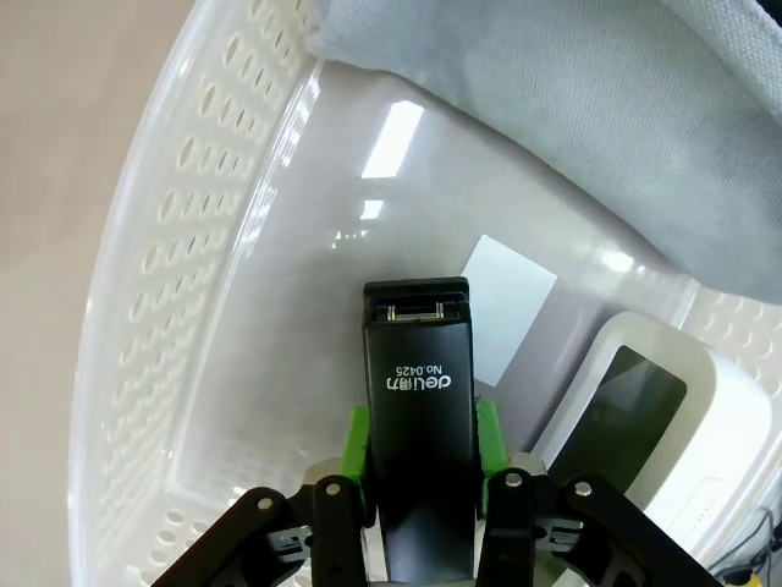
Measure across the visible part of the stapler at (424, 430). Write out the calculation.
Real span ≈ 2.7 cm
Edge pixels: (369, 434), (476, 427)
Span in the image = sqrt((476 - 369)^2 + (434 - 427)^2) = 107 px
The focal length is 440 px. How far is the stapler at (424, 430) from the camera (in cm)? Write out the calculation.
Depth = focal length * real span / span in the image = 440 * 2.7 / 107 = 11.1 cm
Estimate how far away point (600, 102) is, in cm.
10.1
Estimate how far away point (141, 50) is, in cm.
12.7
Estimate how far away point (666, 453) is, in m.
0.112
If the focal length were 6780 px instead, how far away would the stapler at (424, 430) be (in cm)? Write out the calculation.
Depth = focal length * real span / span in the image = 6780 * 2.7 / 107 = 171.1 cm
